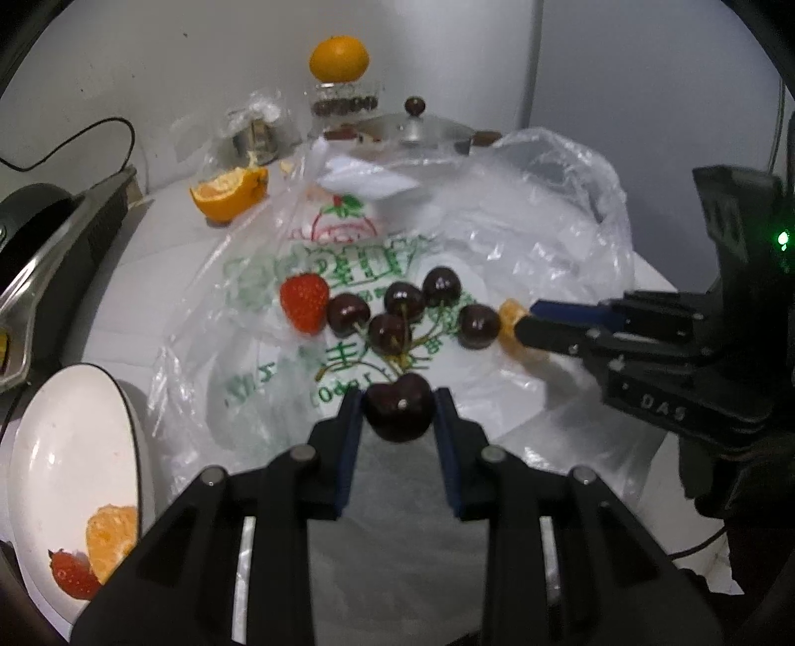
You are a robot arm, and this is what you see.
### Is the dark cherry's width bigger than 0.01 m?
Yep.

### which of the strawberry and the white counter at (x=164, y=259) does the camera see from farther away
The white counter.

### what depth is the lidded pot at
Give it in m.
About 0.334 m.

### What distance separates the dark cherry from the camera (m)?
About 0.107 m.

